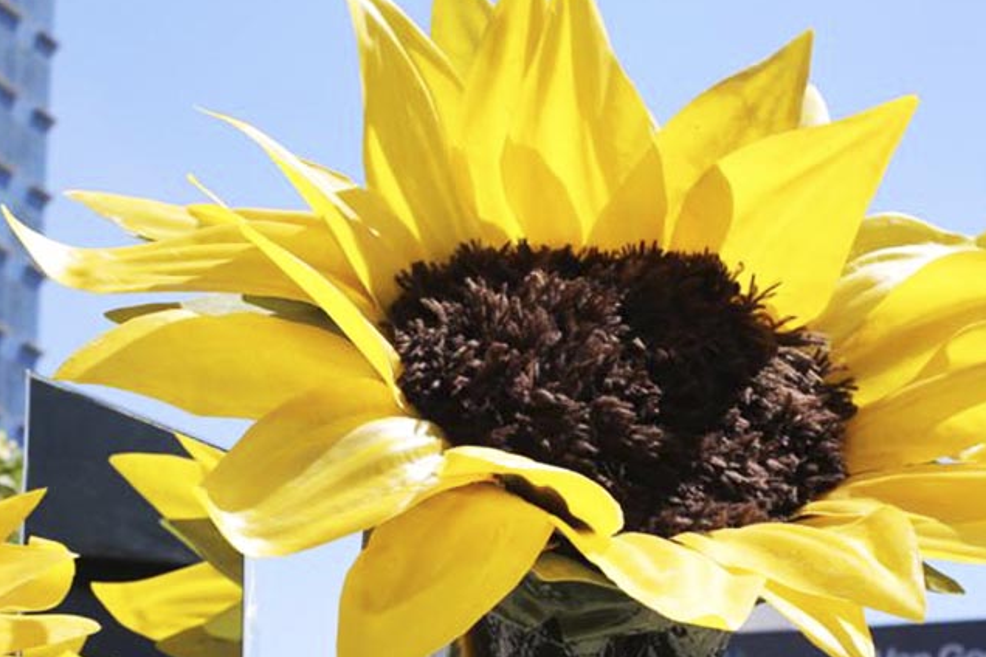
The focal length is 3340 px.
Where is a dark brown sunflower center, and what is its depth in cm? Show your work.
Position in the image: (628, 380)
Opposite edges: (393, 307), (841, 447)
Size in pixels = √((841 − 393)² + (447 − 307)²) = 469 px
Physical size ≈ 34.4 cm
Distance from the camera = focal length × physical size / size in pixels = 3340 × 34.4 / 469 = 245.0 cm
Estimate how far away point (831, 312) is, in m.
2.61
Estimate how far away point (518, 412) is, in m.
2.40
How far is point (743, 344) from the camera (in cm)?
250.6
